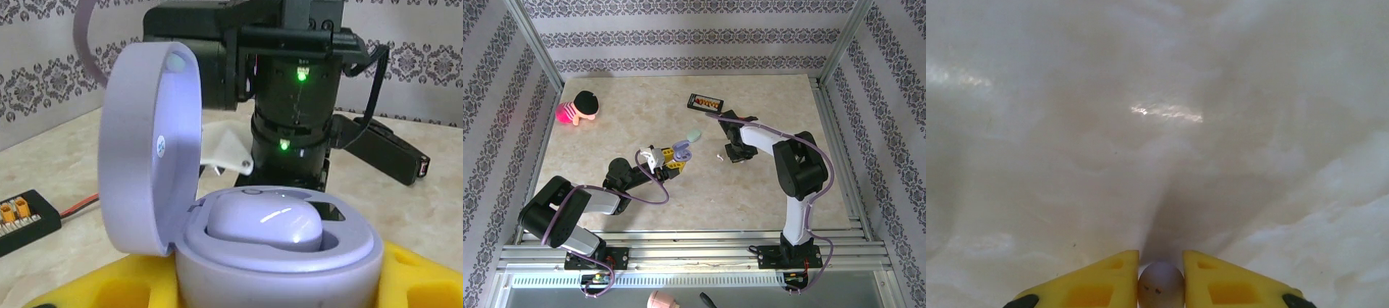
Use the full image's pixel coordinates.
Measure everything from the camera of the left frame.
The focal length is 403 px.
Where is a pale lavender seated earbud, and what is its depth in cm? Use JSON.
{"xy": [265, 222], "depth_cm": 7.9}
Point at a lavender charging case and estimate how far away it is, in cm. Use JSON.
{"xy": [275, 273], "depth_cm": 6.7}
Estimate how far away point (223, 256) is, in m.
0.071
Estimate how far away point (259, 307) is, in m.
0.067
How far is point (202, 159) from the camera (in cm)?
32.1
